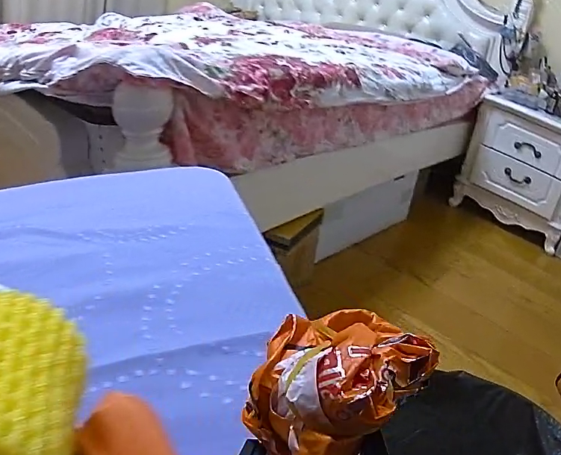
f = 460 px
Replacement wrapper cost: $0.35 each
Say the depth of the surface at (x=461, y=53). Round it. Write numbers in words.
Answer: seventy-six inches
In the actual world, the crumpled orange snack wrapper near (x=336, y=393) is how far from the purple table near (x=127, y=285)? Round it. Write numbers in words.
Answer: eight inches
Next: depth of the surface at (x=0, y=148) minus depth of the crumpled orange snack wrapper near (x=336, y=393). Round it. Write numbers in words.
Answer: forty-four inches
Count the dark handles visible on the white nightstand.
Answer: Two handles
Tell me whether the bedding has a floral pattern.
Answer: Yes, the bedding has a floral pattern.
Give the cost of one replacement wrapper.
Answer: $0.35
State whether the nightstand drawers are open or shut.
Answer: Shut
